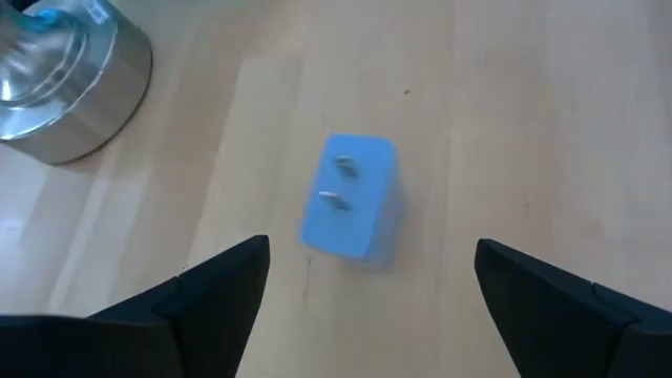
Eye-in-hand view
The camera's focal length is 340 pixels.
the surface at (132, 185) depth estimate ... 22.5 cm
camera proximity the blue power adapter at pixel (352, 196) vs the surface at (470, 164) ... the blue power adapter at pixel (352, 196)
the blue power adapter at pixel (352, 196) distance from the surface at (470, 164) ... 8.0 cm
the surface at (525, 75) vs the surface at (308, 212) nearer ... the surface at (308, 212)
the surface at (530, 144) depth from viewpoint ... 16.6 cm
